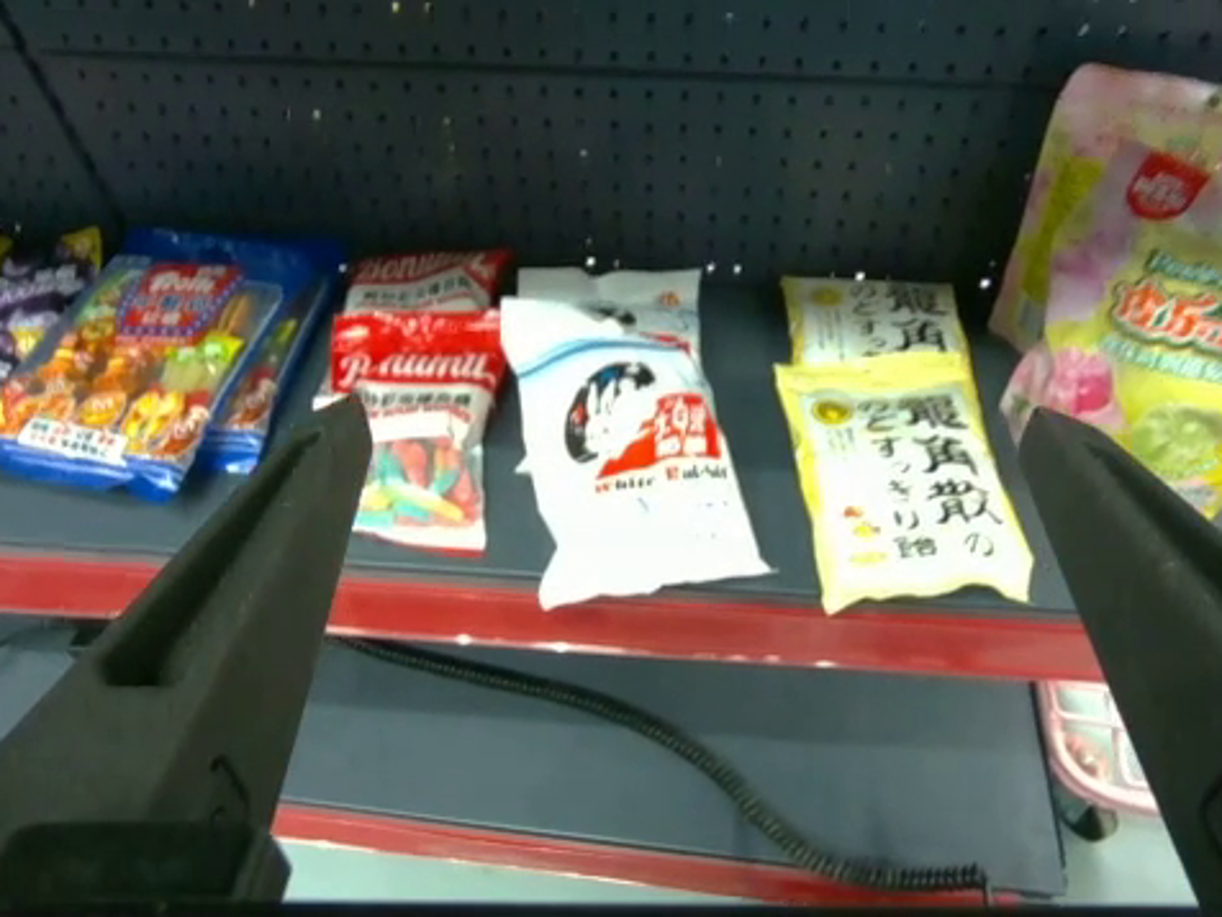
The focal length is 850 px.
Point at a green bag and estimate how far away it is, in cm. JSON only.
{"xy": [1205, 276], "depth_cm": 45.3}
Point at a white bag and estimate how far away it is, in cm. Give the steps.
Position in the image: (627, 443)
Endpoints: (526, 454), (719, 426)
Apparent size = sqrt((719 - 526)^2 + (454 - 426)^2) = 195 px
Real size: about 12.1 cm
Depth = focal length * real size / apparent size = 850 * 12.1 / 195 = 52.7 cm
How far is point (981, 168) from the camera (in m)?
0.584
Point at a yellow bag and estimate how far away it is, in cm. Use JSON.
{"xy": [897, 468], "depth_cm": 53.1}
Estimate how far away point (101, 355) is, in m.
0.582
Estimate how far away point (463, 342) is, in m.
0.586
